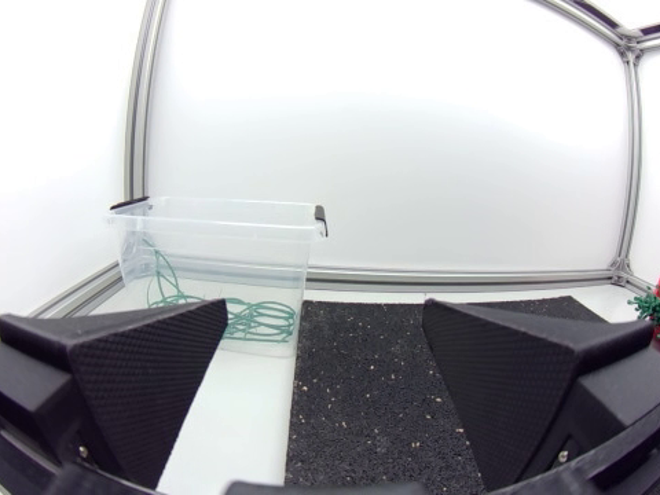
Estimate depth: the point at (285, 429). About 263 mm.
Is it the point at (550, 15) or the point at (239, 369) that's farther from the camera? It's the point at (550, 15).
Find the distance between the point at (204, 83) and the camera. The point at (204, 83) sits about 544 mm away.
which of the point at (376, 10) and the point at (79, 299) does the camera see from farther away That would be the point at (376, 10).
